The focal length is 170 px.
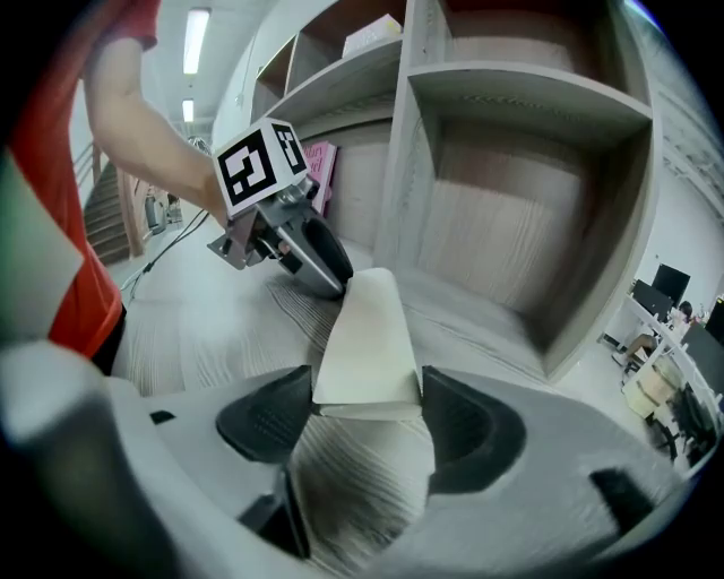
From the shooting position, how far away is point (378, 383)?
0.278 feet

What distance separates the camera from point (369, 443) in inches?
3.26

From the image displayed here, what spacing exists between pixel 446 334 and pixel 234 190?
0.26 m

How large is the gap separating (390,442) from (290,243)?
0.18m

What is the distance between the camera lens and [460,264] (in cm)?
27.6

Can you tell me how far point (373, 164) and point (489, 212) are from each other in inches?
9.77

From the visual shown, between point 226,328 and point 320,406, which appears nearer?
point 320,406

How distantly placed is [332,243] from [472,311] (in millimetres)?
219

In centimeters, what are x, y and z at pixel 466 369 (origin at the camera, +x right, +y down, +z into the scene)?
(9.6, 7.9, 13.6)

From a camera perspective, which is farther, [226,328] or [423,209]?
[423,209]

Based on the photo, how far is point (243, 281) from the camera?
8.68 inches

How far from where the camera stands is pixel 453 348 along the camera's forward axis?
158mm

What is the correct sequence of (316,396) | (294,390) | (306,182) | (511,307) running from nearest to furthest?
(294,390)
(316,396)
(306,182)
(511,307)

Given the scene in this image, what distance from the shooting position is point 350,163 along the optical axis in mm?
358

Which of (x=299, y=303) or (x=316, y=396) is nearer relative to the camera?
(x=316, y=396)

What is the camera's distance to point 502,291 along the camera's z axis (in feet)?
0.77

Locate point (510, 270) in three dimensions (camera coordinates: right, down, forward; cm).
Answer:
(23.0, -2.3, 21.9)

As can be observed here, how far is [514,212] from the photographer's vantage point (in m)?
0.19

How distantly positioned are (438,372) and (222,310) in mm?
223

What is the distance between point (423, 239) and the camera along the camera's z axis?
0.31 meters

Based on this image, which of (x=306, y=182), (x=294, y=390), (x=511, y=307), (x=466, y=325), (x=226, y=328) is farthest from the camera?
(x=511, y=307)

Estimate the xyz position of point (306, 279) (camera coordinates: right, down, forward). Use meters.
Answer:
(-0.065, -0.006, 0.183)

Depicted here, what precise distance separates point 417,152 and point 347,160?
0.799ft
